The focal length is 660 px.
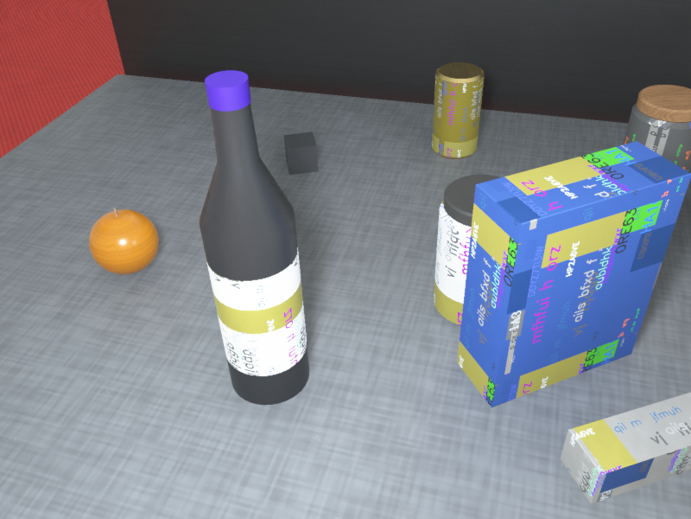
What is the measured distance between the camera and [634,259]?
1.832 ft

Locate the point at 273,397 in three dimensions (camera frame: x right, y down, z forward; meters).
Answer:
(-0.066, 0.127, 0.609)

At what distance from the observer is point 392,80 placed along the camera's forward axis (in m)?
1.14

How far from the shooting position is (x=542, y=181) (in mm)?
521

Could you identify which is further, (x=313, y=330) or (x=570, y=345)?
(x=313, y=330)

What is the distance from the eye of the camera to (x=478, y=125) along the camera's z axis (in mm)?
942

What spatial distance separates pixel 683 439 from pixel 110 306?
0.57 metres

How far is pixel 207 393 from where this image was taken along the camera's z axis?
628 mm

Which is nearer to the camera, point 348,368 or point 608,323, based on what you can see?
point 608,323

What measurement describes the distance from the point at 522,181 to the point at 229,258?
23.7 cm

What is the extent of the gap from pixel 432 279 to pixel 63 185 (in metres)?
0.55

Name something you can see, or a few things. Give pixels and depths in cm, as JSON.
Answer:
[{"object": "box", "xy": [564, 266], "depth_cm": 52.6}, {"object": "cube", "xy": [301, 153], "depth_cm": 92.2}, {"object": "bottle", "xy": [252, 255], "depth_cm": 50.7}, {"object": "can", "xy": [457, 110], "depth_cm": 90.9}]

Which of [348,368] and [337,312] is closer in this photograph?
[348,368]

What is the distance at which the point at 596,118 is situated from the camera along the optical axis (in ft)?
3.54

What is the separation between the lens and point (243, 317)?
0.55m

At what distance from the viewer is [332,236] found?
0.82 meters

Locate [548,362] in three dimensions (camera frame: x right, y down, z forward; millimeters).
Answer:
(184, 93, 598)

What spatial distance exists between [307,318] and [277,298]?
0.545ft
